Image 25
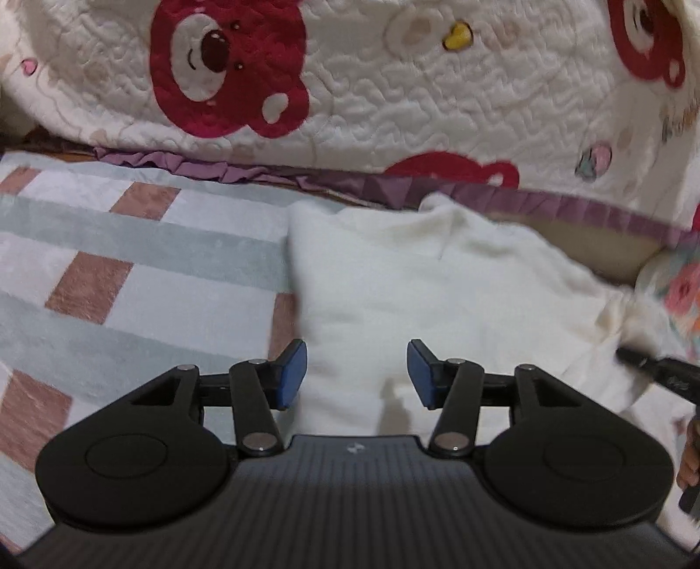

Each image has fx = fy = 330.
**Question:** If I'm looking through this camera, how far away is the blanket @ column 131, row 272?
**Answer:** 244 mm

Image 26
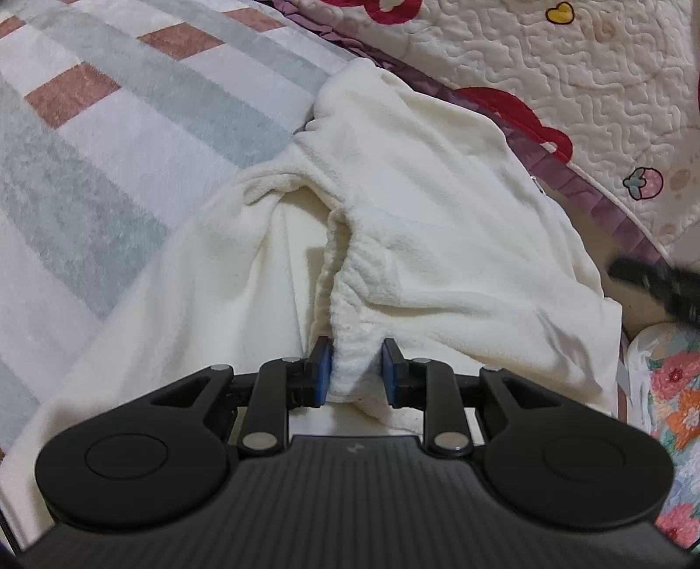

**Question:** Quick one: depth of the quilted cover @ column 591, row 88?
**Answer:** 306 mm

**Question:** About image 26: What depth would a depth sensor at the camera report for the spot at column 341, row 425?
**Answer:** 148 mm

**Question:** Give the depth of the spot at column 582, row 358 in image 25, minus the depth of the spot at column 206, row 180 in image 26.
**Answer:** 116 mm

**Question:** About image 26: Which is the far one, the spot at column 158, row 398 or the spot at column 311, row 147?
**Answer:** The spot at column 311, row 147

